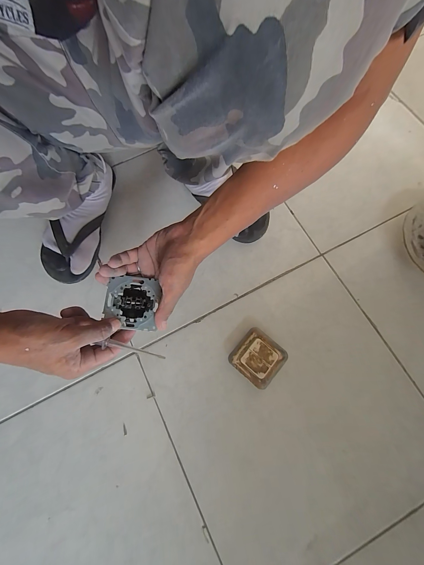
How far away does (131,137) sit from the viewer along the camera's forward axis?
0.341 meters

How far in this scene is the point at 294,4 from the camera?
0.085 metres

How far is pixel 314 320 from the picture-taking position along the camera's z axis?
43.2cm

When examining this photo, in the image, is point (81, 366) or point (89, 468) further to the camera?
point (89, 468)

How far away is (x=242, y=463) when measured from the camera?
14.57 inches

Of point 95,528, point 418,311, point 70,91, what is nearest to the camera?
point 70,91

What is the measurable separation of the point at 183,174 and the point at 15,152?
20.7 centimetres

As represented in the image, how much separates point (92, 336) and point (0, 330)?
0.079 m

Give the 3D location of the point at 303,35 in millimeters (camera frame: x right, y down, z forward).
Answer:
(36, -99, 93)

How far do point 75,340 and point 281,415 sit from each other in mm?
338

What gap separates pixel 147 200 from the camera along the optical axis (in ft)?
1.694

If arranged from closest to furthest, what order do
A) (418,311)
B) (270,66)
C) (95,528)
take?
(270,66)
(95,528)
(418,311)

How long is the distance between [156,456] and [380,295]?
1.585 feet

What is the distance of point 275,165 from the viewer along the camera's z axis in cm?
25.9

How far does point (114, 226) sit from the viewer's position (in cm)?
49.7

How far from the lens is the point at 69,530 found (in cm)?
35.2

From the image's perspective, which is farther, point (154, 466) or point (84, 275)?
point (84, 275)

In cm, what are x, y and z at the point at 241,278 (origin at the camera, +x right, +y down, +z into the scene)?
(5.8, -0.9, 45.5)

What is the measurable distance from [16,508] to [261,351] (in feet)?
1.499

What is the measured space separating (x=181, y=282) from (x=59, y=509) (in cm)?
41.3

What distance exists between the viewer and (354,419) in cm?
38.1

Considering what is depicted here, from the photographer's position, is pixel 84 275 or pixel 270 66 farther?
pixel 84 275

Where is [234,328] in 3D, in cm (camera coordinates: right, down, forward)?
(4.2, 8.4, 43.0)
